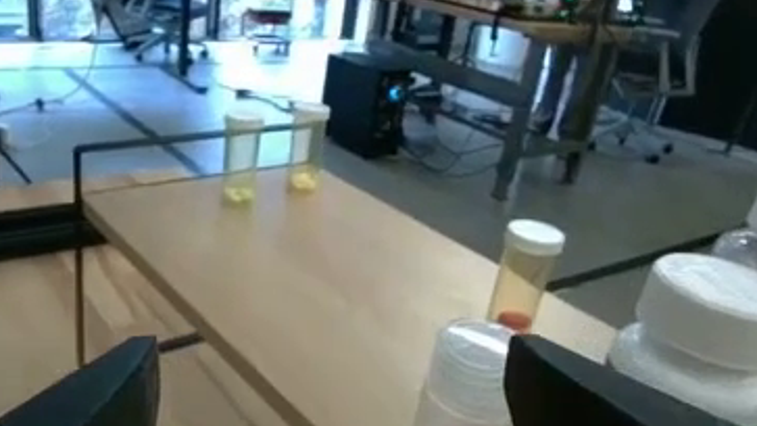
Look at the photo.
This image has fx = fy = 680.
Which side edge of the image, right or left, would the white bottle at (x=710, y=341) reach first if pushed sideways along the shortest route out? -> right
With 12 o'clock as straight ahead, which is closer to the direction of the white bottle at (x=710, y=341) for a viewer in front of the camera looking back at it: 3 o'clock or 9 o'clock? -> 9 o'clock
